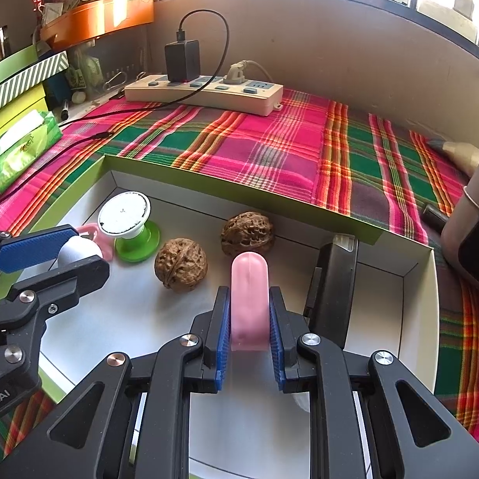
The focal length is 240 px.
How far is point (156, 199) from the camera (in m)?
0.172
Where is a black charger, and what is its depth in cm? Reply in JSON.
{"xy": [182, 60], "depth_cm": 26.8}
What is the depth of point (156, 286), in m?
0.131
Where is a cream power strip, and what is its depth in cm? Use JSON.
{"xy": [205, 91], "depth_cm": 27.5}
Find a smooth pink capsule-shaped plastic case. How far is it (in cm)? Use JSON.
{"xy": [249, 288], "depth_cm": 10.8}
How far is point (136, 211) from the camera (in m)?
0.124
